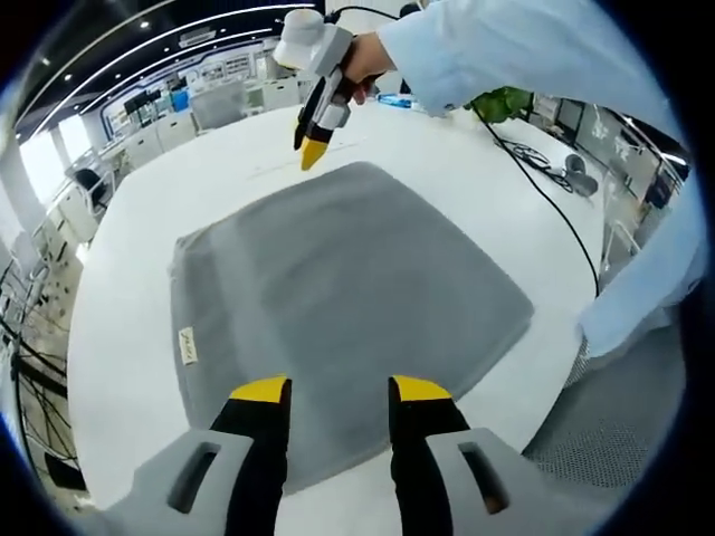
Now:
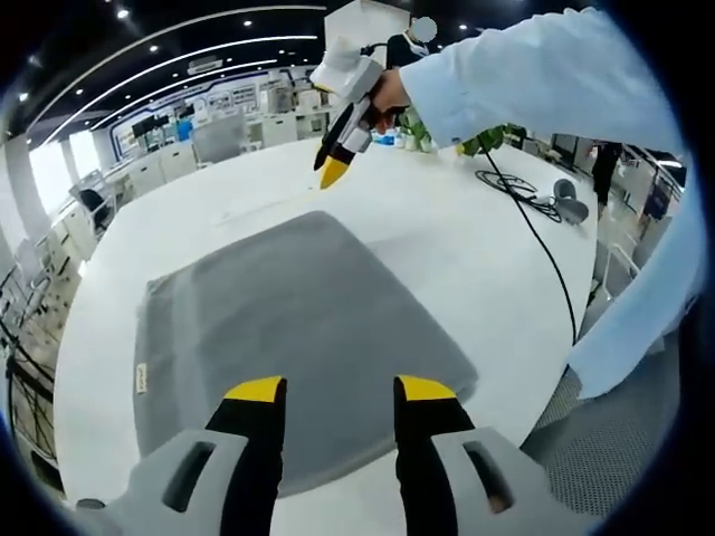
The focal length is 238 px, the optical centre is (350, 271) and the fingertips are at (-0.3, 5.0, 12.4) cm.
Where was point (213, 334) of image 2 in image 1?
[270, 288]
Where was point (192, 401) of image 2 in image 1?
[262, 363]
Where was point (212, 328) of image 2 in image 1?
[268, 282]
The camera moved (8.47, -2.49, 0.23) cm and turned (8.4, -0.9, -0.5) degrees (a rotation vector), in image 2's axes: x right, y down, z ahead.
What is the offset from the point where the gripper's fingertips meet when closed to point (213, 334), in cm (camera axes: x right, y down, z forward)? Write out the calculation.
In image 1: (270, 288)
Lens distortion: too large to triangulate
Estimated depth ≈ 23.9 cm
Right of the camera ≈ -16.0 cm
Down from the camera ≈ 7.3 cm
Offset = (right, down, depth) - fingertips = (-16.0, 7.3, 23.9) - (-0.3, 5.0, 12.4) = (-15.7, 2.3, 11.5) cm
Between the fingers? no
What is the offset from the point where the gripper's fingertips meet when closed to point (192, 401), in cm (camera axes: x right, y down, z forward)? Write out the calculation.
In image 1: (262, 363)
Lens distortion: too large to triangulate
Estimated depth ≈ 17.6 cm
Right of the camera ≈ -16.1 cm
Down from the camera ≈ 13.3 cm
Offset = (right, down, depth) - fingertips = (-16.1, 13.3, 17.6) - (-0.3, 5.0, 12.4) = (-15.8, 8.3, 5.2) cm
Between the fingers? no
